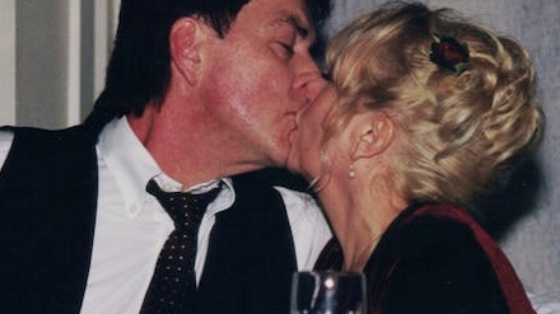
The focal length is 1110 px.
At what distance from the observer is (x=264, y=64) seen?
2.05m

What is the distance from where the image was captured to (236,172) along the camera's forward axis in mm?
2114

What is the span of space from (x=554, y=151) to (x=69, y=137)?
125 cm

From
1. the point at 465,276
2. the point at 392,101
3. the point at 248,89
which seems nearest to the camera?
the point at 465,276

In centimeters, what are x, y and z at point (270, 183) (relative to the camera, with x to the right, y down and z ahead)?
(-2, 5, 215)

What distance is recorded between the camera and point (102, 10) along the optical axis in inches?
98.8

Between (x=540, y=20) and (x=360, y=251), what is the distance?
115 cm

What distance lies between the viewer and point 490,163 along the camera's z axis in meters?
1.73

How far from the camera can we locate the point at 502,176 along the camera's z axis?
1.84m

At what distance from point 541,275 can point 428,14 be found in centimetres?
113

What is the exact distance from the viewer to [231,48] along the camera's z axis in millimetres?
2072

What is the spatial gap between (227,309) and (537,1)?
1.21 m

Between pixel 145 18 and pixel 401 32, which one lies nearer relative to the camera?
pixel 401 32

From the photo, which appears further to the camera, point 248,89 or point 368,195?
point 248,89

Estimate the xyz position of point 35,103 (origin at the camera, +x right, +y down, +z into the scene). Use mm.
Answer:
(-493, -108, 2230)

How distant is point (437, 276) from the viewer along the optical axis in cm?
143

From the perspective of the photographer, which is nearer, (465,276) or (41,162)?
(465,276)

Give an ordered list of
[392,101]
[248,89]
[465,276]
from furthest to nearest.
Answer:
[248,89], [392,101], [465,276]

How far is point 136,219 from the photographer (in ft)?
6.27

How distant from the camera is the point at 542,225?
2659 mm

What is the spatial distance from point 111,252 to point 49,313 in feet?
0.49

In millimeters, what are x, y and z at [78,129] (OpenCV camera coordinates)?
(-370, -51, 2033)

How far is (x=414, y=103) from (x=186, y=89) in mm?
581
